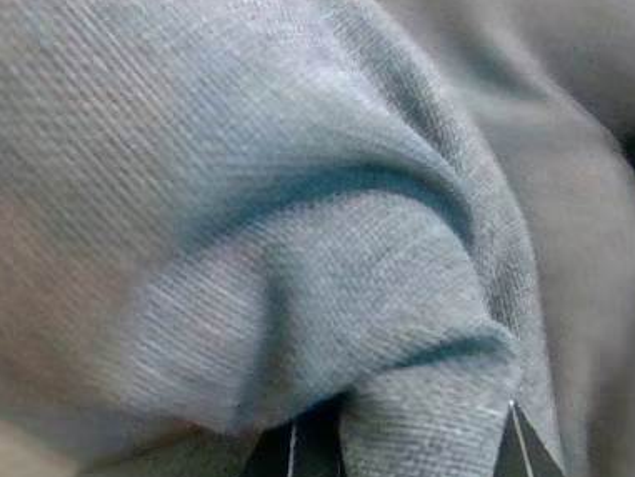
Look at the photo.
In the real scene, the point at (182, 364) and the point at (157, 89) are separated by 3 cm, point to point.
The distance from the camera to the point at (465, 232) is 9 cm.
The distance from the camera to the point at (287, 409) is 7 cm.
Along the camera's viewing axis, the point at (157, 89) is 7 cm out.
